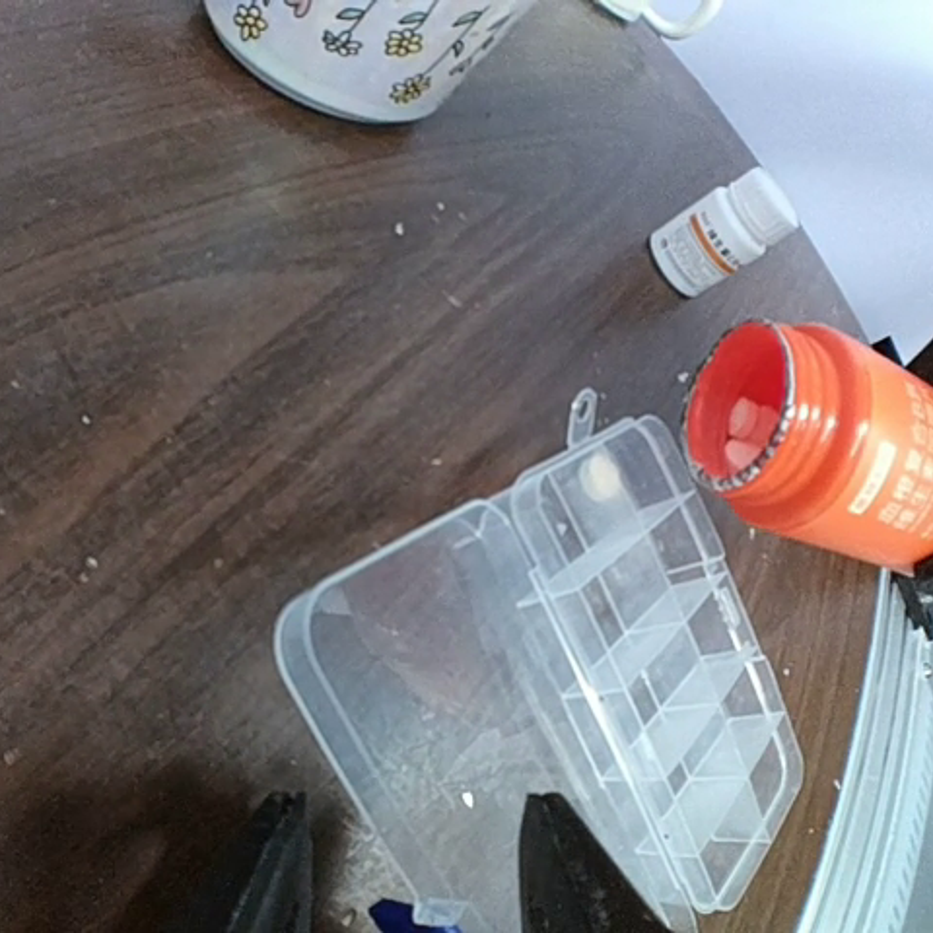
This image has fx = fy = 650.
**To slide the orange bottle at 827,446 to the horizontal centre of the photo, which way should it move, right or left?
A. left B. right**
A

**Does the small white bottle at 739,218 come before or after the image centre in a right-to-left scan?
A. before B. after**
A

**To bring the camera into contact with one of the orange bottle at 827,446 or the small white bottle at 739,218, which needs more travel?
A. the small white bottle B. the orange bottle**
A

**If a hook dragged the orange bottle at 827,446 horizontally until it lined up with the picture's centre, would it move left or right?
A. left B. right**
A

